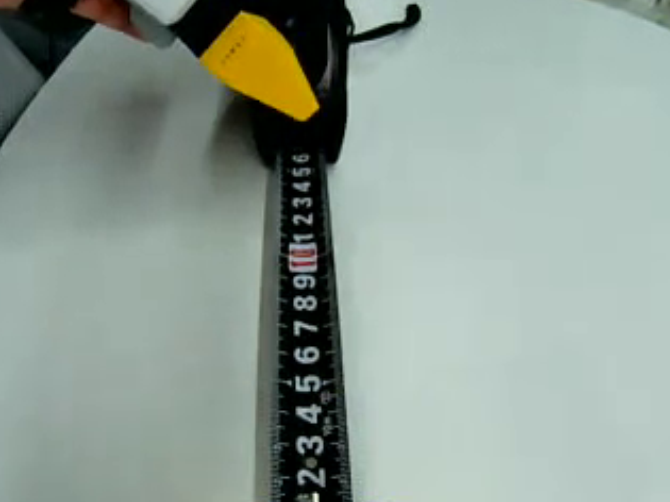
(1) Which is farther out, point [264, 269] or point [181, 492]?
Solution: point [264, 269]
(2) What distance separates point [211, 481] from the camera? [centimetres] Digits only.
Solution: 12.9
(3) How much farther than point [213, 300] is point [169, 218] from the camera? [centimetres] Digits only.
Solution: 2.8
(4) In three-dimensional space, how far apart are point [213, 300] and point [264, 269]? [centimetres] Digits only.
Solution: 2.5
